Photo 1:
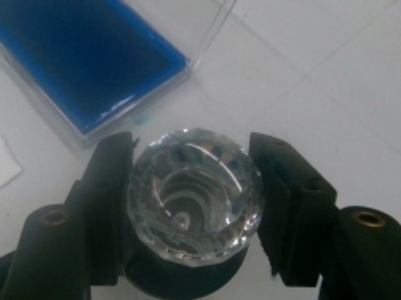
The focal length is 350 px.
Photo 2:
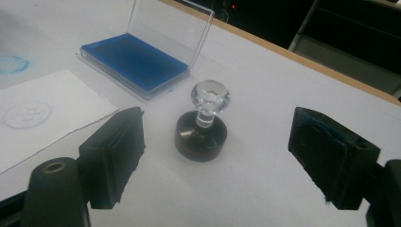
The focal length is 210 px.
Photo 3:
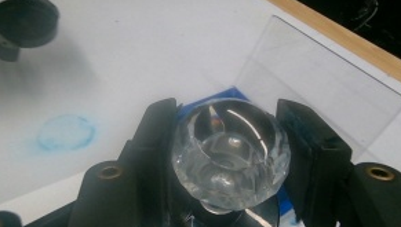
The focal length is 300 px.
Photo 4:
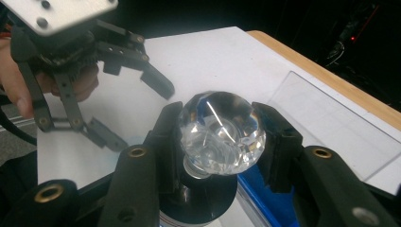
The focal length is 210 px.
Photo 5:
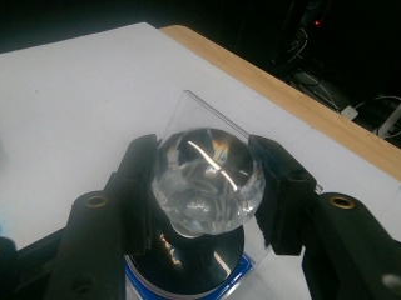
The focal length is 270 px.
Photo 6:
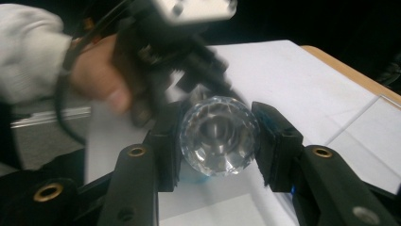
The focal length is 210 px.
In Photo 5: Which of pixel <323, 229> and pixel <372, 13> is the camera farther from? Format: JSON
{"result": "pixel <372, 13>"}
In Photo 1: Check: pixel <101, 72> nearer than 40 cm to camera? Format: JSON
{"result": true}
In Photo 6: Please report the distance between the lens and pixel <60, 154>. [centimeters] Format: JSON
{"result_cm": 100.5}
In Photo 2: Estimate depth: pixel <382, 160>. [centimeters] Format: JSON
{"result_cm": 26.4}
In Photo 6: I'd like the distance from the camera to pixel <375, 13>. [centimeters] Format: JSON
{"result_cm": 106.6}
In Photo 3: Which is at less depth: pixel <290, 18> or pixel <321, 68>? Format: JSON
{"result": "pixel <321, 68>"}
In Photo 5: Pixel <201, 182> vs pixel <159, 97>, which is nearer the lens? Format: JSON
{"result": "pixel <201, 182>"}
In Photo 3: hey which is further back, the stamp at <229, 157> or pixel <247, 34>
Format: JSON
{"result": "pixel <247, 34>"}
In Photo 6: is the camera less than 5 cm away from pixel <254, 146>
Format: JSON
{"result": false}
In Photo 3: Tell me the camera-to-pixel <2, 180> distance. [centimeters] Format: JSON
{"result_cm": 23.0}
